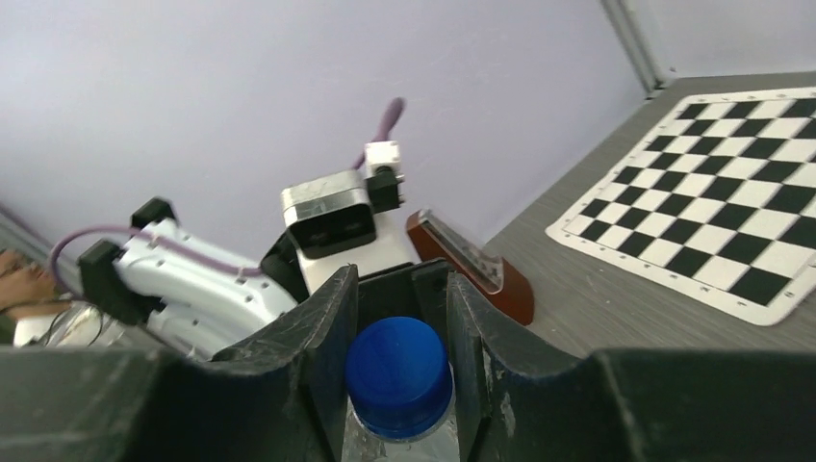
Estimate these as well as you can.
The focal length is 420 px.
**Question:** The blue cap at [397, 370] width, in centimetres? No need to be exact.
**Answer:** Something like 3 cm.

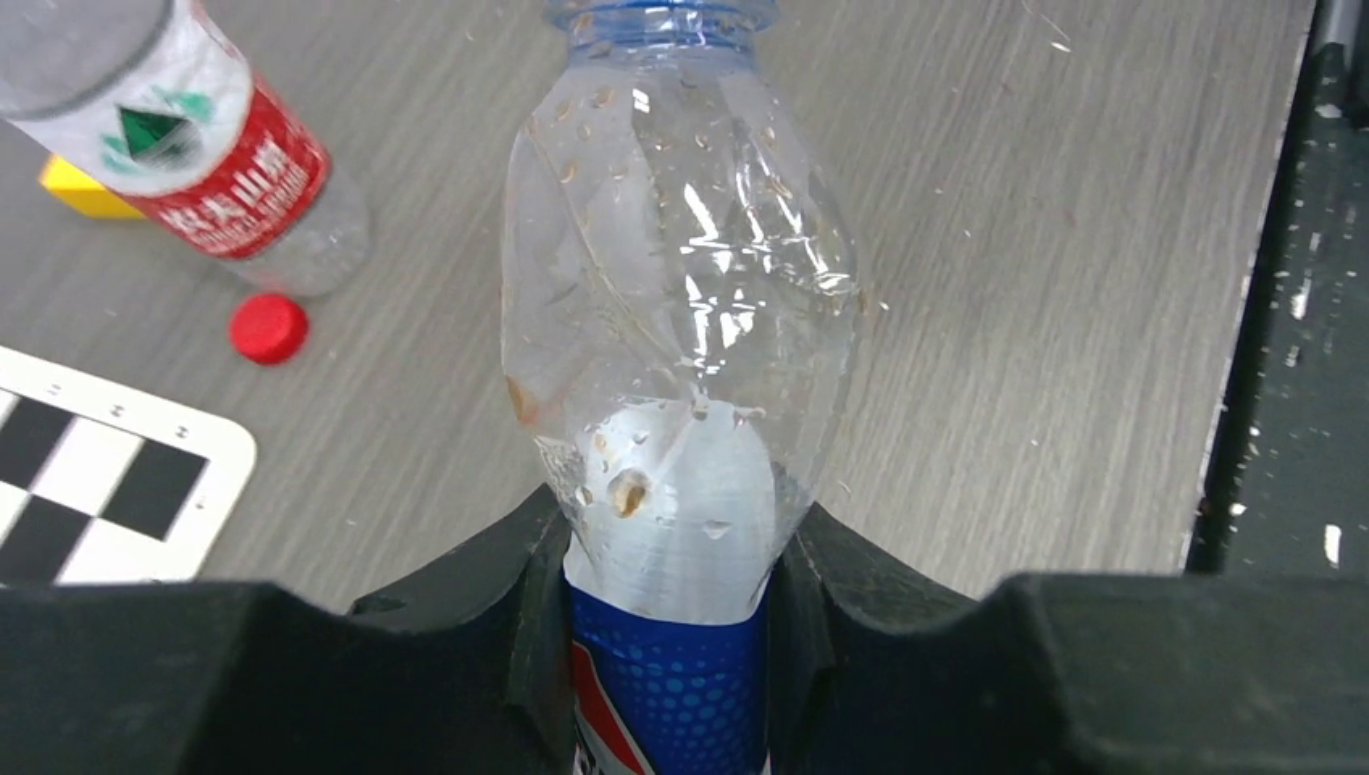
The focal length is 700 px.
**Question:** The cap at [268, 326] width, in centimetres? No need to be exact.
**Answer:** Something like 3 cm.

